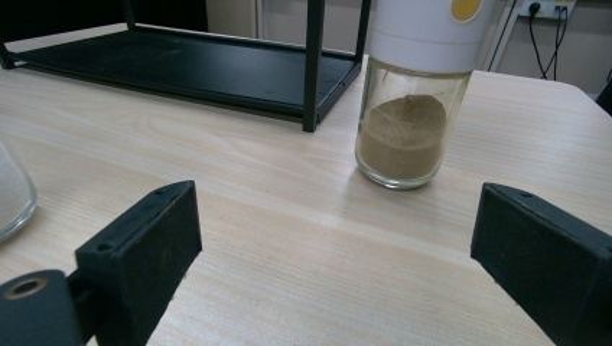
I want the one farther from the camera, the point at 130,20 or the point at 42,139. the point at 130,20
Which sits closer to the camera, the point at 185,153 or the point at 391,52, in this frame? the point at 391,52
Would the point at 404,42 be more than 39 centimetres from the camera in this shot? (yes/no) no
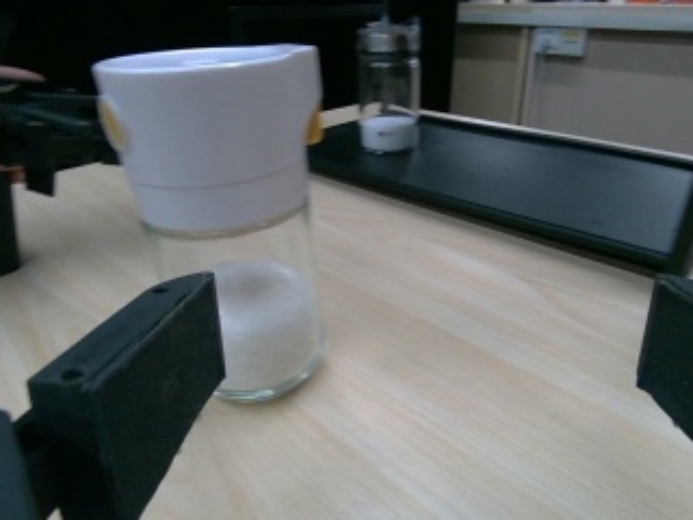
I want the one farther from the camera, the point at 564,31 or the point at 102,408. the point at 564,31
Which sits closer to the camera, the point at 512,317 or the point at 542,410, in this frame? the point at 542,410
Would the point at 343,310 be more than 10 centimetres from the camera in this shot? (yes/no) yes
